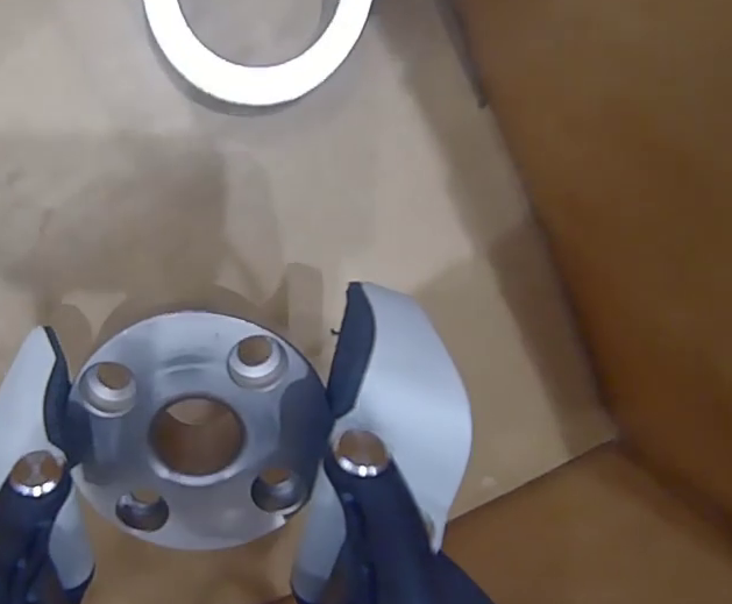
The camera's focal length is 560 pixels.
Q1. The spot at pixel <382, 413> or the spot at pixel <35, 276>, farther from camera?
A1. spot at pixel <35, 276>

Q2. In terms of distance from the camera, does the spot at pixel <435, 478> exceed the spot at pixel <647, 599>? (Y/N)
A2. N

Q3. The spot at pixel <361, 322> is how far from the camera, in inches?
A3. 4.3

